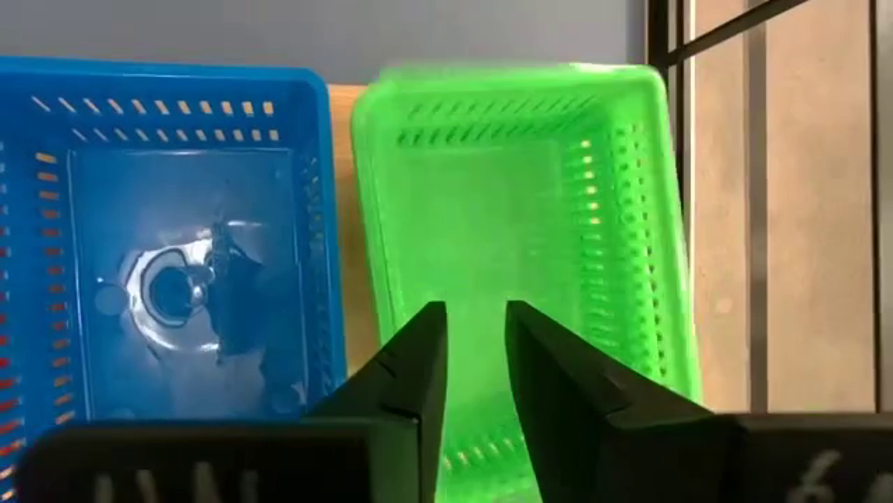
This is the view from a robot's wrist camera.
How far left or right should I steer the arm to line up with the green basket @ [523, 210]? A rough figure will do.
=> With respect to the gripper tips, the lateral displacement of the green basket is 30 millimetres right.
Is the green basket still farther away than 200 millimetres along the line the tool tip is pointing?
=> no
